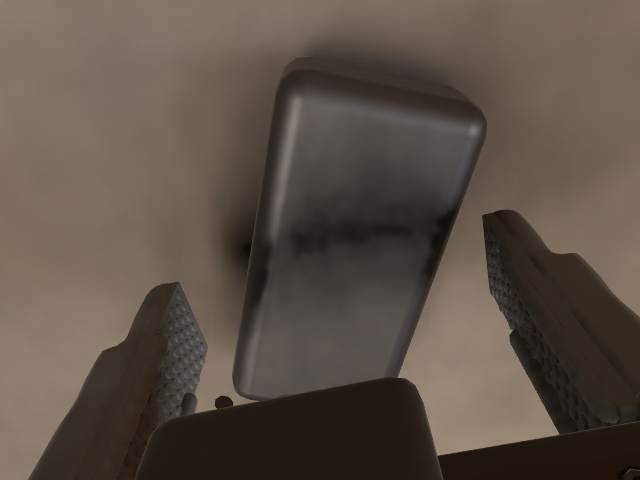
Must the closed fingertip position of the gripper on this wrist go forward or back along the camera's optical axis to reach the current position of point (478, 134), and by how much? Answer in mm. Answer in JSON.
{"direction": "back", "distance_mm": 26}

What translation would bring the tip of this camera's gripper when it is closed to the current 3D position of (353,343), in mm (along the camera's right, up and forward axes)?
(6, -20, 7)

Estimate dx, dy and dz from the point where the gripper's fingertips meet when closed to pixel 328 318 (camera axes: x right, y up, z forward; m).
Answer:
(-0.002, -0.011, 0.002)

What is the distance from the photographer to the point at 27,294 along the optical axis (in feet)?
0.645

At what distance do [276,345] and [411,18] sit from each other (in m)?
0.112

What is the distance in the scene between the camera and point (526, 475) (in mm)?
63

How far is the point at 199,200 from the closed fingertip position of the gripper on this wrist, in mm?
60

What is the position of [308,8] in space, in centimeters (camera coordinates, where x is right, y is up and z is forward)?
(-0.3, 6.9, 14.8)

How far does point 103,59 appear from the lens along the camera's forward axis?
15.4 cm

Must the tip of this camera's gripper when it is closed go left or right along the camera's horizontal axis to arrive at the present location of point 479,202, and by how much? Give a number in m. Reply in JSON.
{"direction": "right", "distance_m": 0.053}

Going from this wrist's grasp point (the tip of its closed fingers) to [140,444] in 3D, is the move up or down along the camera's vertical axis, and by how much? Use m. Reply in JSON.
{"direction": "down", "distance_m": 0.032}

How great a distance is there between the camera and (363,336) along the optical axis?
163mm

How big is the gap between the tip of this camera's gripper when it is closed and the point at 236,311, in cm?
6.0

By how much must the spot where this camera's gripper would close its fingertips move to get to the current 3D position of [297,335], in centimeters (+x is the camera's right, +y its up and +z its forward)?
(-1.2, -1.7, 0.5)

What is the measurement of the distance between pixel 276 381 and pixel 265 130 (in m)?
0.087

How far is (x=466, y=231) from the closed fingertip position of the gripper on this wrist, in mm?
59

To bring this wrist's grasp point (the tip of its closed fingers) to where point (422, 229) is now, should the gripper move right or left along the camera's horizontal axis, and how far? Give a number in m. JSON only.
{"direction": "right", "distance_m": 0.025}

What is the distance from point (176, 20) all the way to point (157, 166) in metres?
0.048

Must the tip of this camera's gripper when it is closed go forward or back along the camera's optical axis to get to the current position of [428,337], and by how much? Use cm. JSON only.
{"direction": "forward", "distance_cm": 5.1}

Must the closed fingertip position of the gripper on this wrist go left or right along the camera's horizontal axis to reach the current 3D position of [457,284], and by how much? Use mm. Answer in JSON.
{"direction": "right", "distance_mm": 50}
